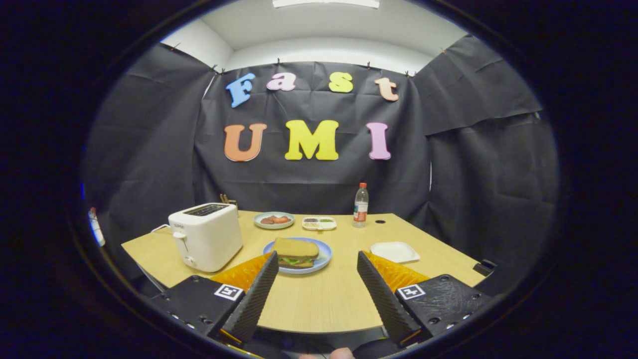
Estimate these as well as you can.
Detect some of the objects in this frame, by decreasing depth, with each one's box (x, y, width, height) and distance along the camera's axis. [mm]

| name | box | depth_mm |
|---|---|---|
| pink letter | [366, 122, 25, 38] | 1071 |
| yellow letter | [285, 120, 53, 41] | 1056 |
| yellow letter | [328, 72, 25, 21] | 1015 |
| orange letter | [374, 77, 25, 24] | 1008 |
| pink letter | [266, 72, 30, 19] | 990 |
| orange letter | [224, 124, 43, 38] | 984 |
| blue letter | [226, 73, 29, 35] | 953 |
| white divided sauce dish | [302, 216, 35, 14] | 723 |
| plastic bottle | [353, 182, 16, 46] | 698 |
| white divided sauce dish | [371, 242, 49, 21] | 417 |
| blue plate | [263, 237, 69, 37] | 410 |
| sandwich | [272, 238, 47, 31] | 369 |
| white toaster | [168, 203, 75, 69] | 269 |

